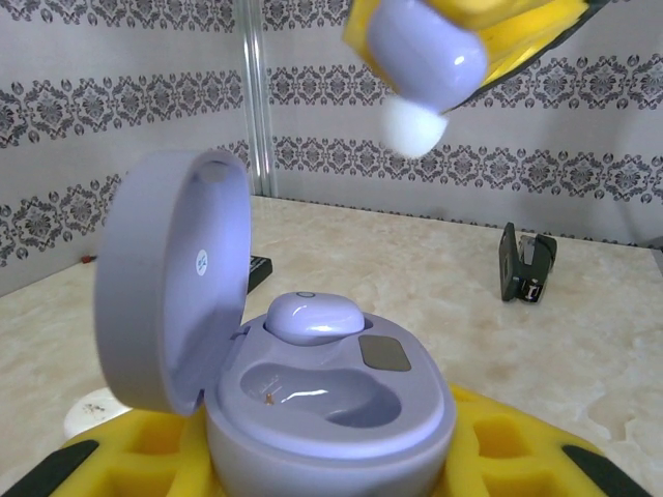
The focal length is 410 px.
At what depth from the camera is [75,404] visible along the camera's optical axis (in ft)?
0.984

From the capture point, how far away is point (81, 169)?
1.825 ft

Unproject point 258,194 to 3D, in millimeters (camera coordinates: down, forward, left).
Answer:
(-124, 877, 142)

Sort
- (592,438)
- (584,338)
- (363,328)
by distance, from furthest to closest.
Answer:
(584,338) > (592,438) > (363,328)

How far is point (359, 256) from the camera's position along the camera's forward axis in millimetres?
558

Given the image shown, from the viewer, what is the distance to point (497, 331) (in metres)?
0.393

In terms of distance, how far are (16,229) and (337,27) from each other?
58.5 centimetres

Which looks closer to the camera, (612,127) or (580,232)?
(612,127)

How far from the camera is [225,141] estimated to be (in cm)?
79.7

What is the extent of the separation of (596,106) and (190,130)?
0.643 m

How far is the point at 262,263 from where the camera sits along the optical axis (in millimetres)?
503

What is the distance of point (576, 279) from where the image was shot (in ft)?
1.567

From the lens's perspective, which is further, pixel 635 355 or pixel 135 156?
pixel 135 156

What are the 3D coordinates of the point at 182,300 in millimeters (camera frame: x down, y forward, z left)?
(9, 71, 25)

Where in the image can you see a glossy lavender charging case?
(342, 425)

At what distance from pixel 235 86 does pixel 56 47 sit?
0.338 metres

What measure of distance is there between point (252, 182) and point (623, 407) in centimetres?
74.9

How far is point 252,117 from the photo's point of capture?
839mm
